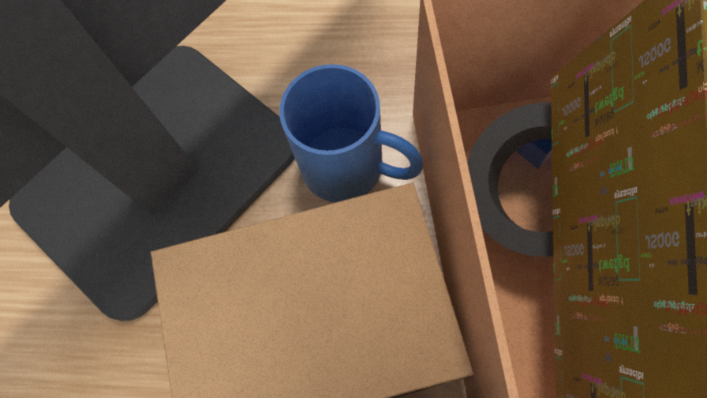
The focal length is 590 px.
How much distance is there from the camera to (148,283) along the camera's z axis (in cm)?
48.3

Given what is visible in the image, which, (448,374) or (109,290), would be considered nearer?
(448,374)

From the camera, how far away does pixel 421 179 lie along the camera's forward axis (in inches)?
20.01

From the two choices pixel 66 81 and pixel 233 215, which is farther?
pixel 233 215

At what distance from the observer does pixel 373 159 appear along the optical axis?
0.458m

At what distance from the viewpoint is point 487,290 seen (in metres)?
0.305

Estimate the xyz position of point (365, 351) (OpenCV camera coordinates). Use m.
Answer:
(0.008, 0.099, 0.388)

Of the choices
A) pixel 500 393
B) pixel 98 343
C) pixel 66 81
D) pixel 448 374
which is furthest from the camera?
pixel 98 343

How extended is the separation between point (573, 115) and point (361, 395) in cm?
22.1

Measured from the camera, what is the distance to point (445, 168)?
1.251ft

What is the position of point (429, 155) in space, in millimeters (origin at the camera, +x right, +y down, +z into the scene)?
(58, -33, 451)

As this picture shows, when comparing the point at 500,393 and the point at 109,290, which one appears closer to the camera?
the point at 500,393

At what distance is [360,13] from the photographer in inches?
22.38

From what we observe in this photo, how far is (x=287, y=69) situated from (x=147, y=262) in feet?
0.703

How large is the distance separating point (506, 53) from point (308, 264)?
8.53 inches

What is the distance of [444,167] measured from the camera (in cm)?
38.4

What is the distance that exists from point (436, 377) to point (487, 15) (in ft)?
0.791

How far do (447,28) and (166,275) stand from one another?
25.8cm

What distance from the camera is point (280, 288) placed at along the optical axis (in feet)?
1.329

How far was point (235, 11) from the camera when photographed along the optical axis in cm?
57.8

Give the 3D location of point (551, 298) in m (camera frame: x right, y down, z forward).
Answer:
(0.156, 0.078, 0.465)

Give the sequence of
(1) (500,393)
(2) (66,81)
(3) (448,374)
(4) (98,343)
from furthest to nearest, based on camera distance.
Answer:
(4) (98,343) → (3) (448,374) → (2) (66,81) → (1) (500,393)

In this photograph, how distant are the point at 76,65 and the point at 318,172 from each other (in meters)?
0.180
